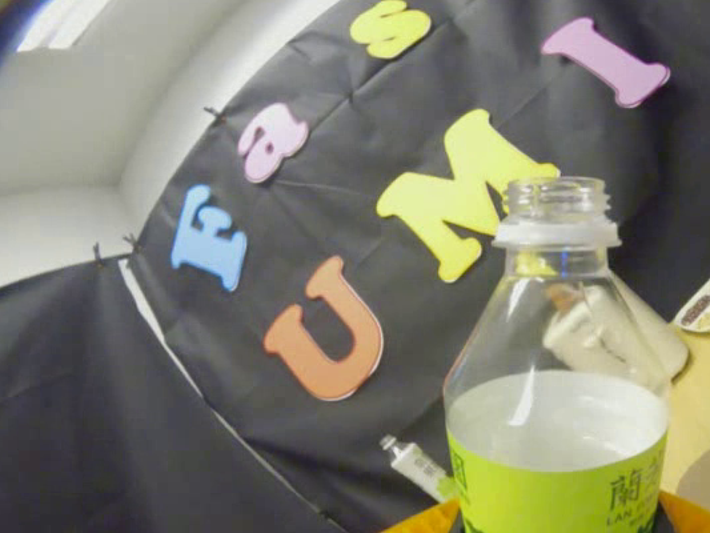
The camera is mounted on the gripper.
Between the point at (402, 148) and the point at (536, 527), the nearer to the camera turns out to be the point at (536, 527).
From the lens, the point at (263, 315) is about 107 cm away.
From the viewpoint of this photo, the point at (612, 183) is 67 cm away.
